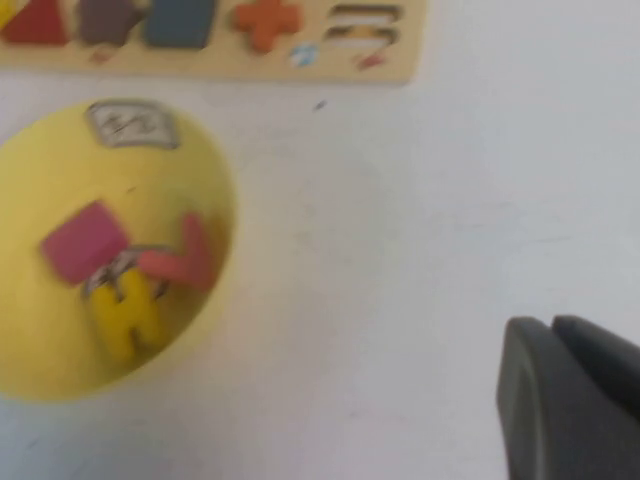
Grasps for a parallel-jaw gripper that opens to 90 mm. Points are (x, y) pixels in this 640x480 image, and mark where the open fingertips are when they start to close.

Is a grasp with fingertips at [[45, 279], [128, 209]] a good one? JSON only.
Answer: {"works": true}

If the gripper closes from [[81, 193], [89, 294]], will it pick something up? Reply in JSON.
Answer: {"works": false, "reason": "blocked"}

